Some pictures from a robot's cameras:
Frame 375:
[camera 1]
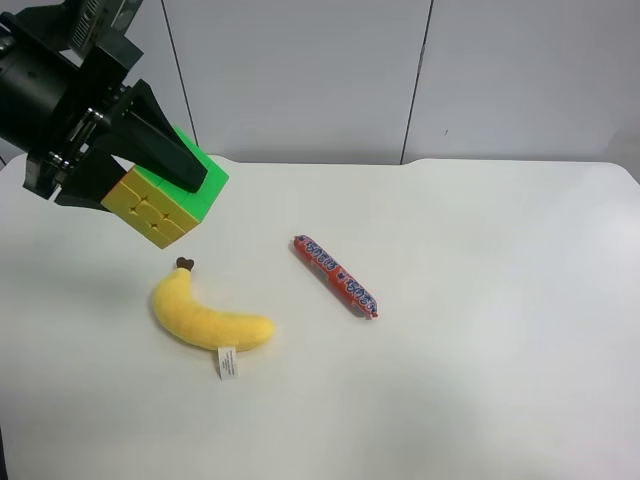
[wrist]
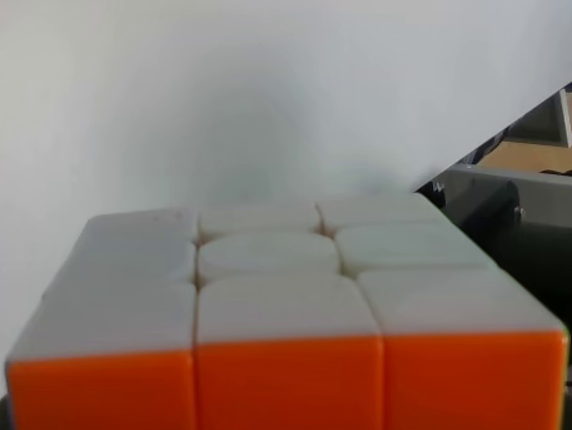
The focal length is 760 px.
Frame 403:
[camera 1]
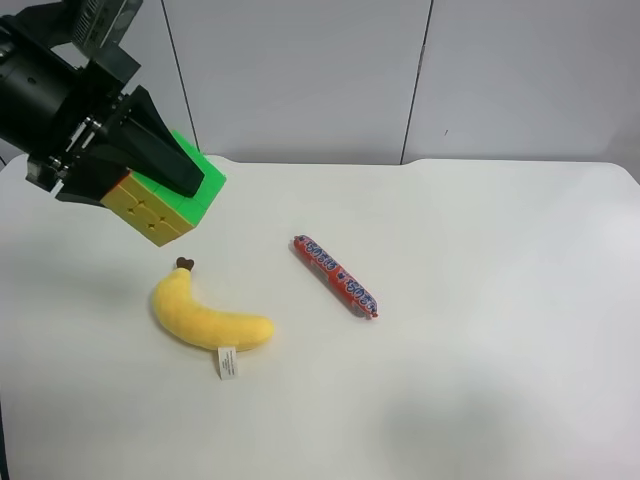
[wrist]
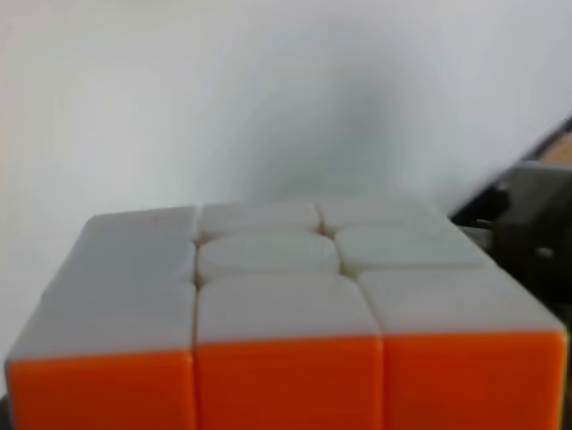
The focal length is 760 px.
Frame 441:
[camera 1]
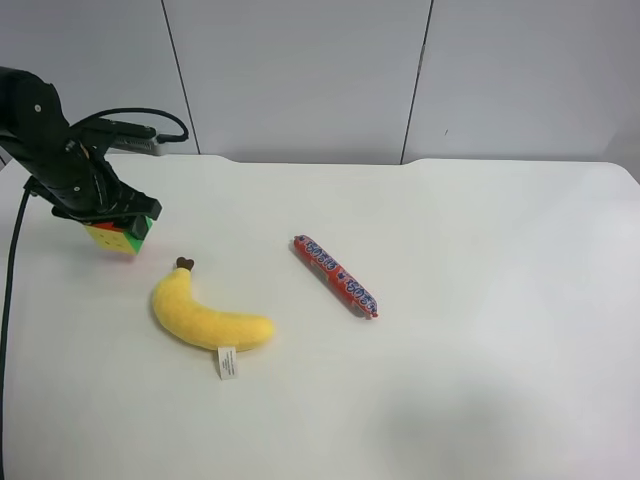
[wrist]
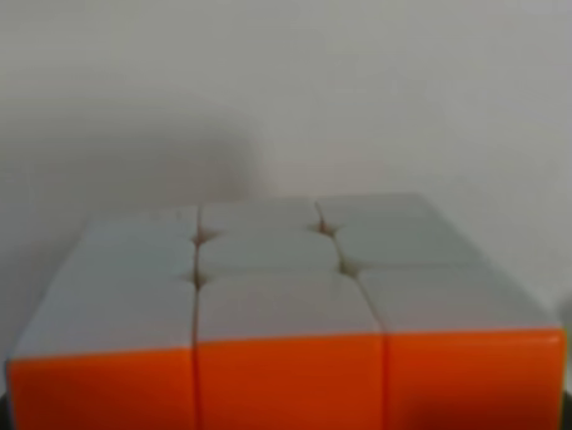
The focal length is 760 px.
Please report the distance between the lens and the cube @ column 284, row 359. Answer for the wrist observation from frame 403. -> 72 mm from the camera.
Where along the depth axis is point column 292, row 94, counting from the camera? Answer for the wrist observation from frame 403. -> Approximately 443 mm.
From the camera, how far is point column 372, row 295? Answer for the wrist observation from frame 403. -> Its depth is about 81 mm.
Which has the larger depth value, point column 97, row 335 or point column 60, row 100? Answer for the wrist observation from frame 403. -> point column 60, row 100
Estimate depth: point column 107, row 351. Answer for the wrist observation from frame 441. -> Close to 71 mm.
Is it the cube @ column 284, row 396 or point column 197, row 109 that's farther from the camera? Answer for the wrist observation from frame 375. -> Point column 197, row 109 lies farther out.
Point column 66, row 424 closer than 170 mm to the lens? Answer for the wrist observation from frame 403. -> yes
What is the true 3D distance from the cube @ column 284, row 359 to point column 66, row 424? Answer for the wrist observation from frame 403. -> My estimate is 21 mm.
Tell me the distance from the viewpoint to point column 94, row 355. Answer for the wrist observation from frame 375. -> It's roughly 70 mm from the lens.
